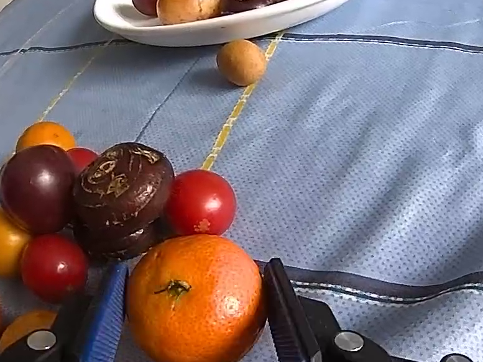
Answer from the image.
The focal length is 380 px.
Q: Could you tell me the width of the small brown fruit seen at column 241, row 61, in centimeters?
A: Approx. 2.7 cm
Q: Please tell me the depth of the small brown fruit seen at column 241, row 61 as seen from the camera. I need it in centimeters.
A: Approx. 20.8 cm
